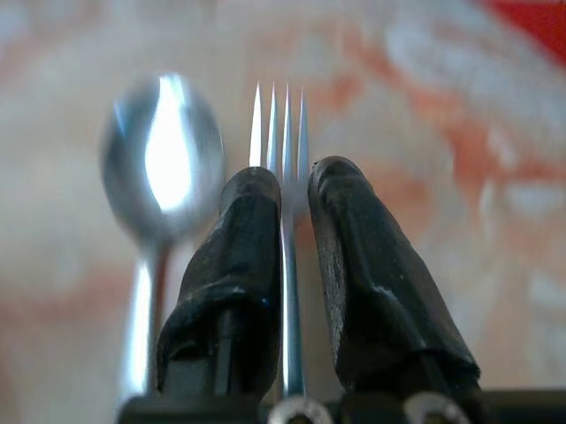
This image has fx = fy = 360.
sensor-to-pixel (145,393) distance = 8.8 cm
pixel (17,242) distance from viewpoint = 10.7 cm
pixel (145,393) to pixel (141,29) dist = 18.9 cm
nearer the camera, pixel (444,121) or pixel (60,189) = pixel (60,189)
